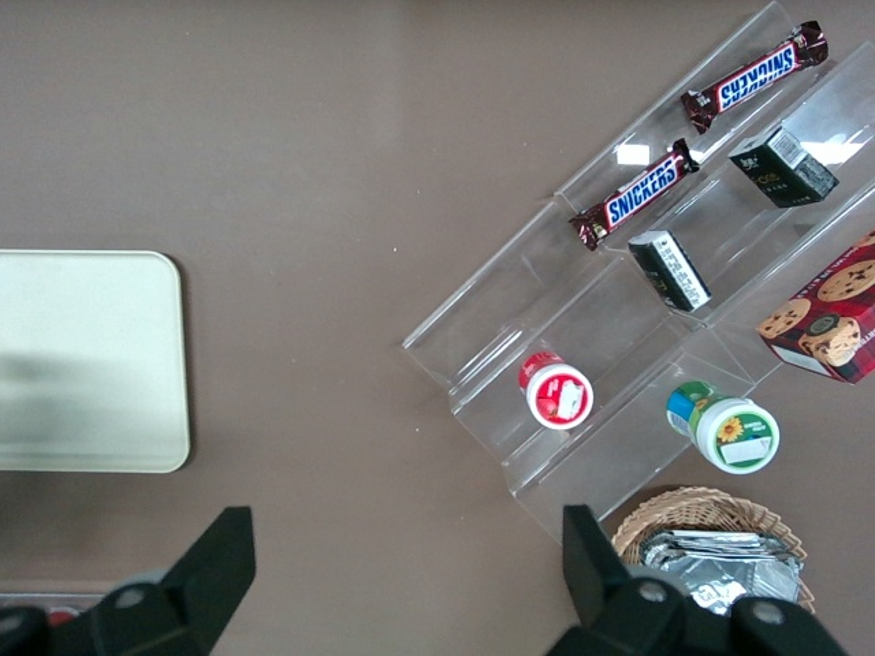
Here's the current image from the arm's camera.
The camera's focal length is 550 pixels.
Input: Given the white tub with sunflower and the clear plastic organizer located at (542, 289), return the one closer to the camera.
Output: The white tub with sunflower.
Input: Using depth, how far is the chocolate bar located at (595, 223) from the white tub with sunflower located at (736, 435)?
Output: 22.8 centimetres.
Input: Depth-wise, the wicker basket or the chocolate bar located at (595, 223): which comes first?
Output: The chocolate bar.
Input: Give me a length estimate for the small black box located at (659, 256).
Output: 7.6 centimetres.
